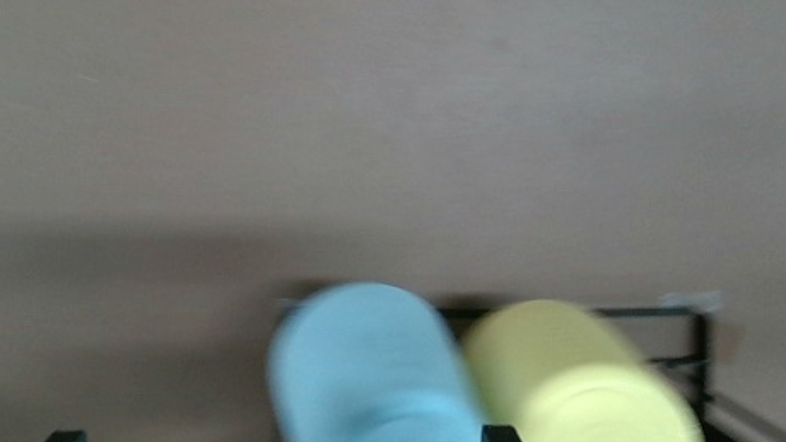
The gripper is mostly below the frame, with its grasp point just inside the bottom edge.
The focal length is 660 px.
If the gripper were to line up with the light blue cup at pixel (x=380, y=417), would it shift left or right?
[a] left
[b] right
b
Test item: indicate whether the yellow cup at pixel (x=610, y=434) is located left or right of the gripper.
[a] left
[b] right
b
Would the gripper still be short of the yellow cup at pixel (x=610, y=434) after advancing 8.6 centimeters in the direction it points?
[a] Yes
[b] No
b
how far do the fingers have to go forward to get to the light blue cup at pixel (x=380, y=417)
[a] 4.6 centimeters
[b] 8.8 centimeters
a
